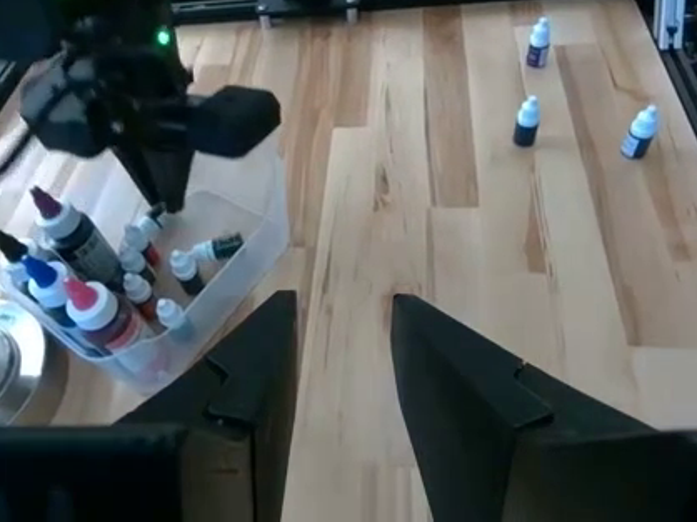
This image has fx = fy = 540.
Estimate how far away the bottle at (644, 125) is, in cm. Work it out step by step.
True span ≈ 4.6 cm
Endpoints: (628, 158), (654, 105)
Span in pixels = √((654 − 628)² + (158 − 105)²) = 59 px
Depth = focal length × true span / span in pixels = 540 × 4.6 / 59 = 42.1 cm
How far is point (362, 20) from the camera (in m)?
0.658
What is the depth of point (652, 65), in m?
0.535
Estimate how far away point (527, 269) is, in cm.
41.8
